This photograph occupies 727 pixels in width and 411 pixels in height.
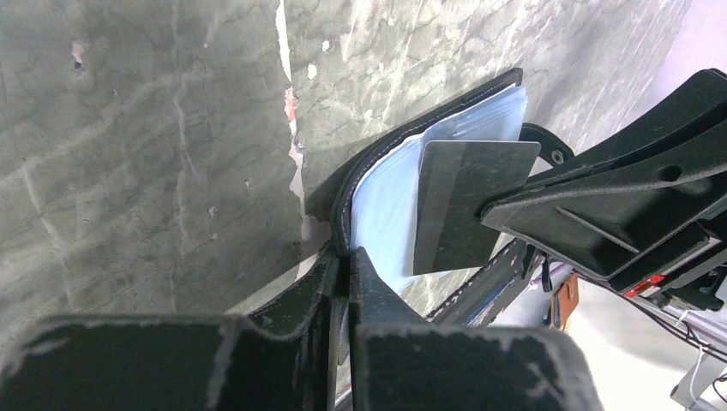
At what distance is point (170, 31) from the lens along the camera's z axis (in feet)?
0.273

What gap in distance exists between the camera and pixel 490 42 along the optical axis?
177 mm

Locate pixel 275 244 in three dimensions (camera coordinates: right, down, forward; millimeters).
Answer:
(-32, 13, 136)

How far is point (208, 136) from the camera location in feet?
0.329

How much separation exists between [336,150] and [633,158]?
144 millimetres

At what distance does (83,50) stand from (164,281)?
65 mm

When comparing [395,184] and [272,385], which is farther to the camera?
[395,184]

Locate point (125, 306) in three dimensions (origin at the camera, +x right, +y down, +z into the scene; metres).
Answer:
(-0.068, 0.028, 0.105)

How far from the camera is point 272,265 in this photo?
13.9 centimetres

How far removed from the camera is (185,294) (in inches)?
4.62

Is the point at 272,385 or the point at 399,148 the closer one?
the point at 272,385

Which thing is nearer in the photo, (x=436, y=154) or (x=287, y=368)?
(x=287, y=368)

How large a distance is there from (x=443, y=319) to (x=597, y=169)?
0.172m

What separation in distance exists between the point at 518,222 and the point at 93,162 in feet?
0.579

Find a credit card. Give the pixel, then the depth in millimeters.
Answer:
[464,205], 186 millimeters

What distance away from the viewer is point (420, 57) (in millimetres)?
147

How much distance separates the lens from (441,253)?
20.3 centimetres

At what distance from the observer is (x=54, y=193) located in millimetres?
81
